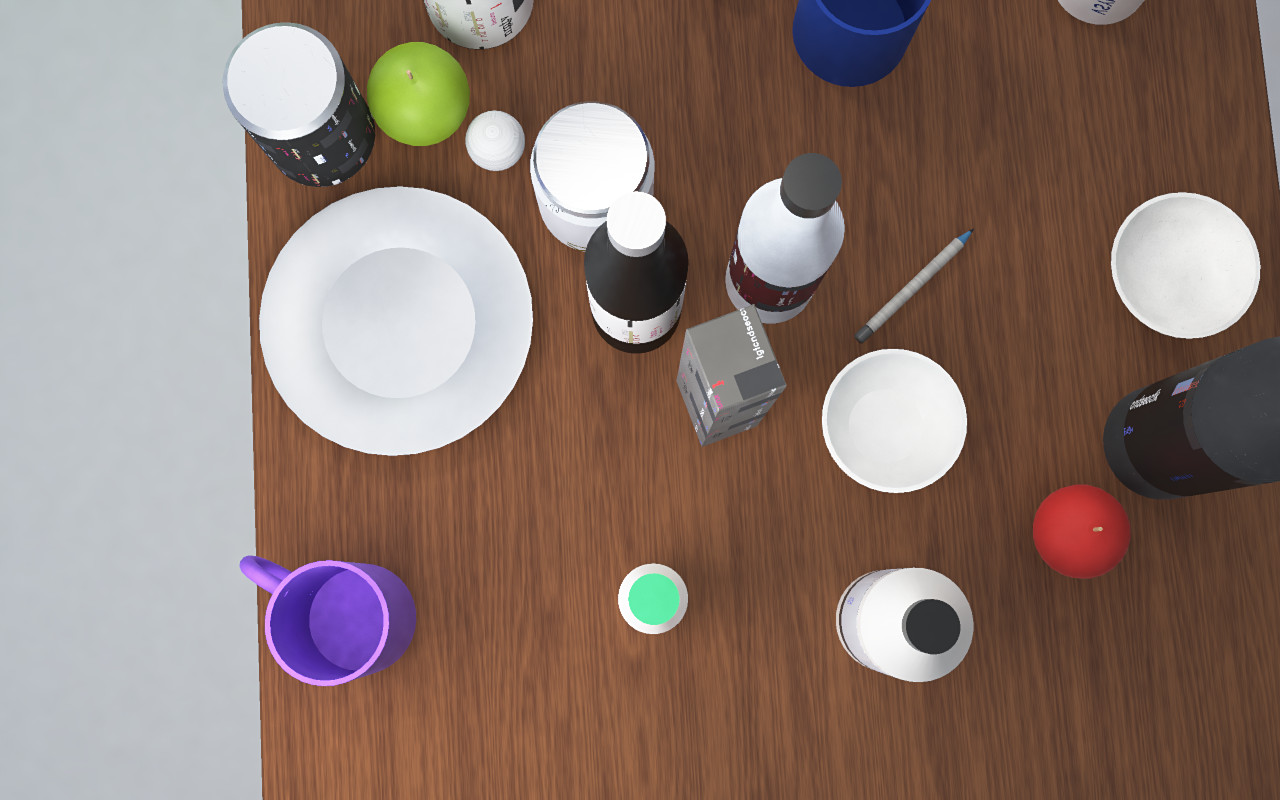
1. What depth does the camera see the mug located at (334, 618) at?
91.1 cm
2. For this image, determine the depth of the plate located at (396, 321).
93.7 cm
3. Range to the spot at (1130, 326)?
94.2 cm
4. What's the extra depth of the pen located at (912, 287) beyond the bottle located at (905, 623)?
16.5 cm
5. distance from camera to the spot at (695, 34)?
96.9 cm
